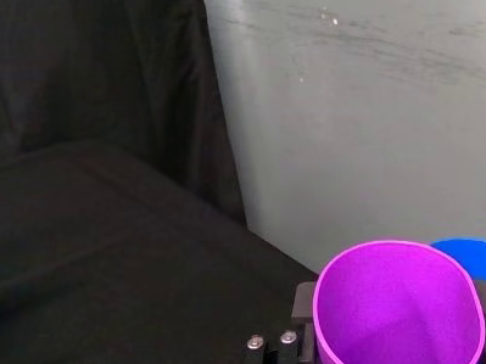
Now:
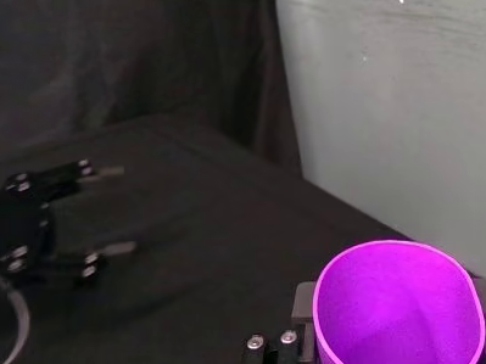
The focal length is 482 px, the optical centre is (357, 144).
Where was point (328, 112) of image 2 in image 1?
[267, 134]
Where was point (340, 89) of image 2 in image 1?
[278, 111]
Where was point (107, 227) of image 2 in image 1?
out of view
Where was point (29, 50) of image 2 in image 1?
out of view
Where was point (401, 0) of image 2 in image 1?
[335, 21]
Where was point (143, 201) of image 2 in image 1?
[41, 245]
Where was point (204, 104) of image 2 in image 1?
[130, 128]
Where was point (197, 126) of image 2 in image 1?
[118, 154]
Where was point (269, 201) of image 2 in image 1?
[183, 242]
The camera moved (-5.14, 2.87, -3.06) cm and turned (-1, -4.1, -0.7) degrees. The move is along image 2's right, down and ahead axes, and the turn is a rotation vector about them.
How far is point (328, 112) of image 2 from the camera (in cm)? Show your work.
In image 1: (267, 134)
Lens distortion: small
Without the rotation = (267, 134) rotated by (1, 4.1, 0.7) degrees = (302, 125)
Shift in x = 302 - 328 = -26 px
Pixels from centre = 302 - 357 = -55 px
Depth = (focal length * move right - pixels from centre * move ahead) / shift = (482 * (-5.14) - (-55) * (-3.06)) / (-26) = (-2477.48 - 168.3) / (-26) = -2645.78 / (-26) = 101.8 cm
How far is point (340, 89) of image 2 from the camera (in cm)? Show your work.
In image 1: (278, 111)
Lens distortion: small
Without the rotation = (278, 111) rotated by (1, 4.1, 0.7) degrees = (313, 102)
Shift in x = 313 - 340 = -27 px
Pixels from centre = 313 - 357 = -44 px
Depth = (focal length * move right - pixels from centre * move ahead) / shift = (482 * (-5.14) - (-44) * (-3.06)) / (-27) = (-2477.48 - 134.64) / (-27) = -2612.12 / (-27) = 96.7 cm
